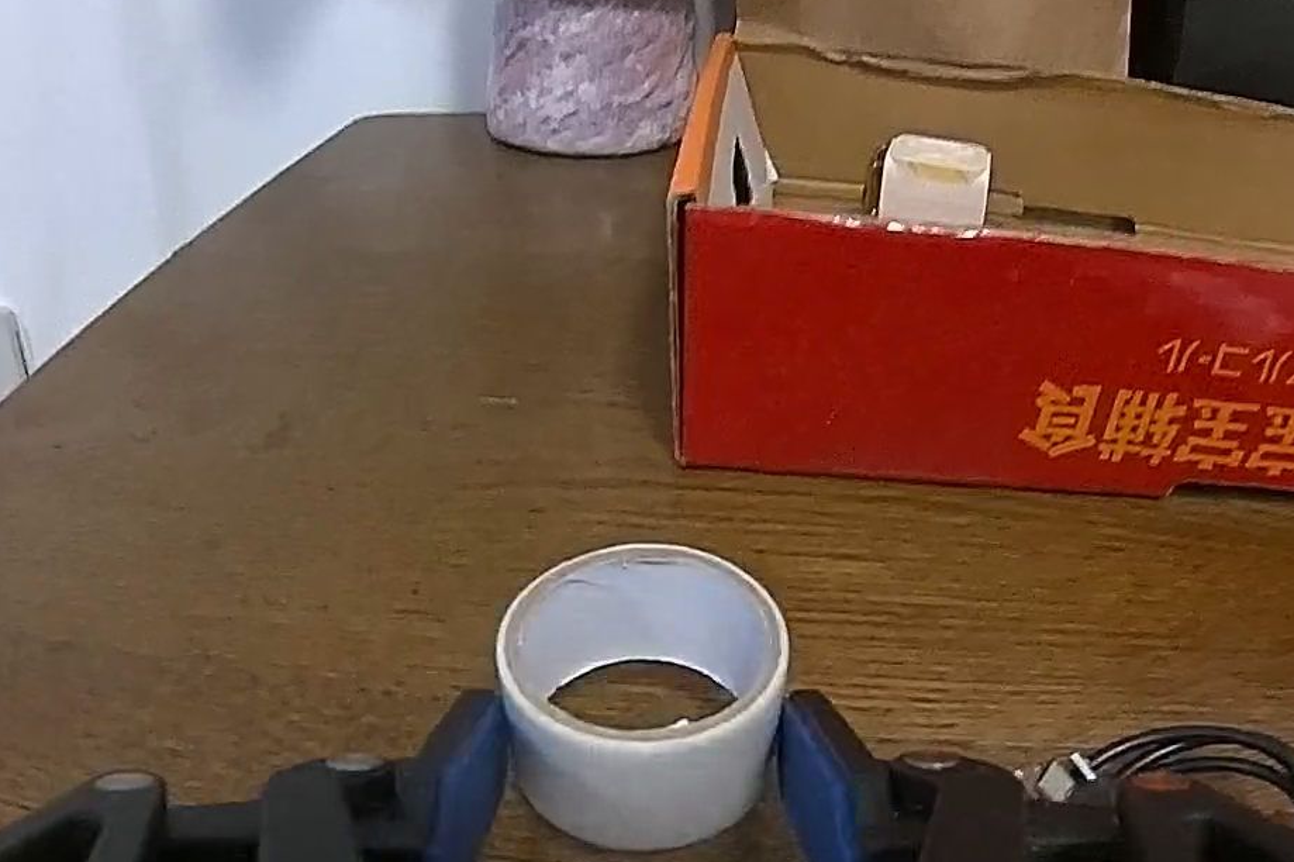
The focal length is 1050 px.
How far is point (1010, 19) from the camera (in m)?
0.460
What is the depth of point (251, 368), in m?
0.316
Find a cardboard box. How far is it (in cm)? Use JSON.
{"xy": [1156, 321], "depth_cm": 22.5}
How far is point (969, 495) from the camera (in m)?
0.258
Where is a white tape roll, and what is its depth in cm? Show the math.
Position in the image: (632, 792)
Edge pixels: (503, 697), (782, 697)
Apparent size = 782 - 503 = 279 px
Physical size: about 3.8 cm
Distance = focal length * physical size / apparent size = 1050 * 3.8 / 279 = 14.3 cm
